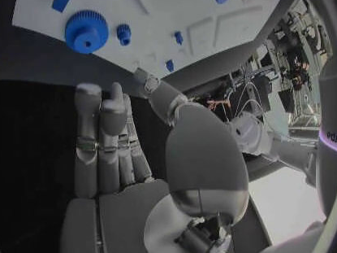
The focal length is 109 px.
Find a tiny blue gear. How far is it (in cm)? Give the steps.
Position in the image: (123, 33)
Opposite edges: (123, 23), (123, 45)
Span in the image = 45 - 23 = 22 px
Real span ≈ 2.7 cm
Depth = focal length · real span / span in the image = 109 · 2.7 / 22 = 13.4 cm
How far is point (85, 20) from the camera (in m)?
0.093
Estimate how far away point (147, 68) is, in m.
0.288
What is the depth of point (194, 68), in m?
0.410
